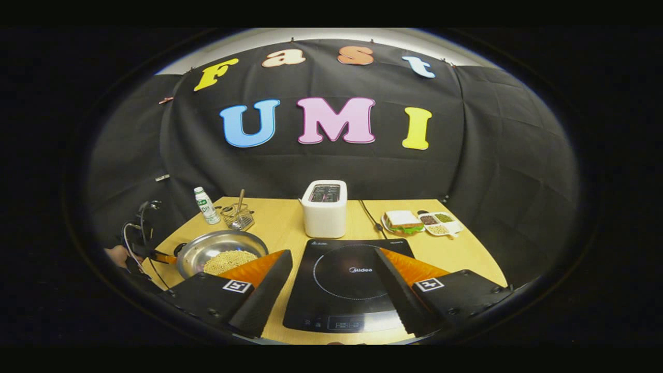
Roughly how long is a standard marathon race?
A standard marathon is about 42.2 kilometres long.
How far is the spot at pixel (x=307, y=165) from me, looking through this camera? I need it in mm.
734 millimetres
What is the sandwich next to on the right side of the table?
The sandwich is next to a white tray with small portions of food in it.
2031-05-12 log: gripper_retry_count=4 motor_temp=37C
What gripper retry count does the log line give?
The log line gives a gripper retry count of 4.
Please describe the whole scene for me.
A wooden table holds a black cooktop, a white appliance, a metal pan and some food, with two gripper jaws reaching in from the front. Behind the table hangs a black cloth decorated with large colourful letters. The view is round and curved, as if seen through a fisheye lens.
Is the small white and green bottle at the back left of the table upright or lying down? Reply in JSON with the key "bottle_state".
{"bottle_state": "upright"}
